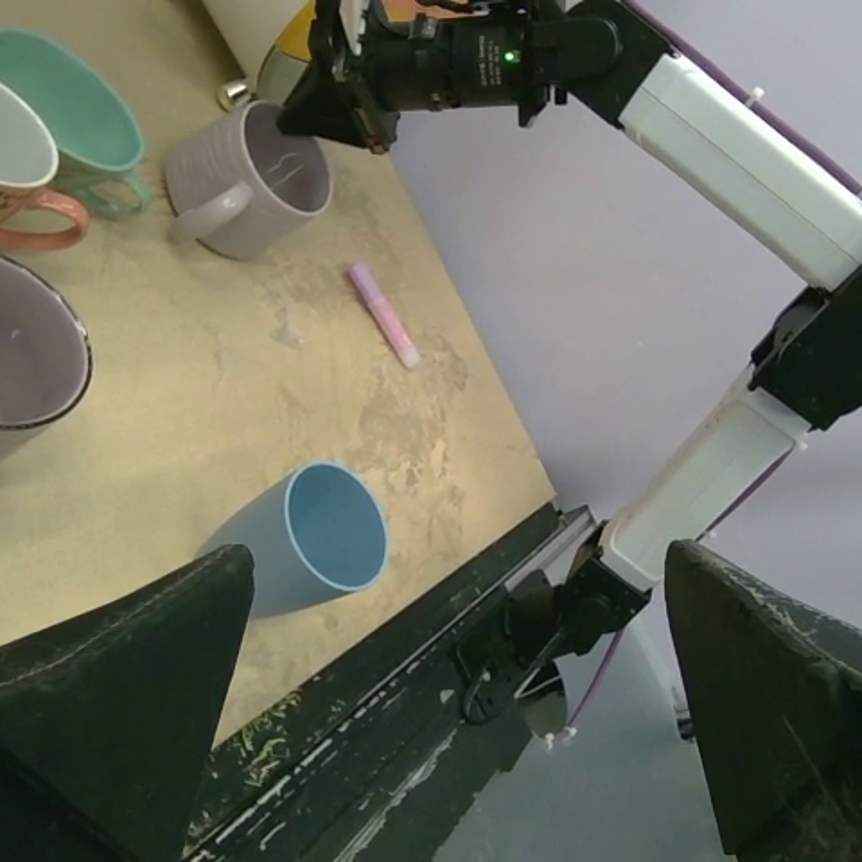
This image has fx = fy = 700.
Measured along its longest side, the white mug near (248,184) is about 13.6 cm.
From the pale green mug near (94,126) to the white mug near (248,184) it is 10.2 cm.
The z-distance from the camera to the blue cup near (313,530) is 44.2 cm.
